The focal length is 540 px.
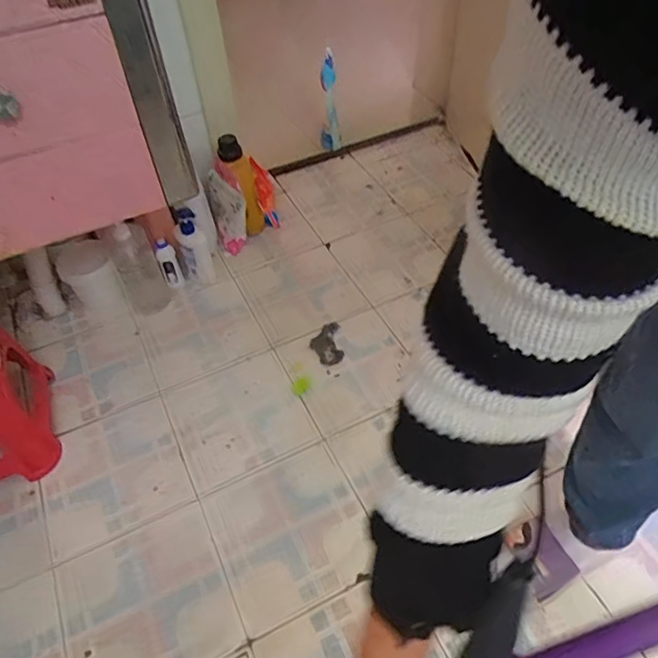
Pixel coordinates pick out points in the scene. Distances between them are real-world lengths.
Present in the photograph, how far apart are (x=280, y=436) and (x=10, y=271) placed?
2.677 ft

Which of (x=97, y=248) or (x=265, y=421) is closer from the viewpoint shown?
(x=265, y=421)

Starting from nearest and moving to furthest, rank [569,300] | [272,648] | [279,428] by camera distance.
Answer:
[569,300], [272,648], [279,428]

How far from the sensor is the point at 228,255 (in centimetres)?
133.2

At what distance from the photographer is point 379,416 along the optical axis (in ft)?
3.33

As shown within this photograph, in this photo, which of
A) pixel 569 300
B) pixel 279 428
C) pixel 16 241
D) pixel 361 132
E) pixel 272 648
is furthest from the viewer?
pixel 361 132

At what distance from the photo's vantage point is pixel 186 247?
1.23 m

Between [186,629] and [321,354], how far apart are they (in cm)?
54.1

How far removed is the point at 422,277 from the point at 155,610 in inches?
32.86

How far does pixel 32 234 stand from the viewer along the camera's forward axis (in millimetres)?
896

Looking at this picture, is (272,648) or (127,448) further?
(127,448)

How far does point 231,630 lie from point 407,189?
43.71 inches

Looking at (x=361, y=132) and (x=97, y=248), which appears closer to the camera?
(x=97, y=248)

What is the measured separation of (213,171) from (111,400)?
0.58m

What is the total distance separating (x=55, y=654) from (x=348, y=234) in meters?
1.02

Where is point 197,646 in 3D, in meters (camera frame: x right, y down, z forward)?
(-0.191, 0.464, 0.783)

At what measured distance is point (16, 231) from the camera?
87.4 centimetres

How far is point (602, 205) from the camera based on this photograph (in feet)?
0.59

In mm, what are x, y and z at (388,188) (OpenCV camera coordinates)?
(160, -377, 1442)

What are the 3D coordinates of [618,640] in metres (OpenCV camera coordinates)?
(0.183, 0.197, 0.340)

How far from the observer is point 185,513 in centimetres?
90.4

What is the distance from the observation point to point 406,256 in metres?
1.28

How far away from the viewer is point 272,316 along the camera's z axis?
1204 millimetres
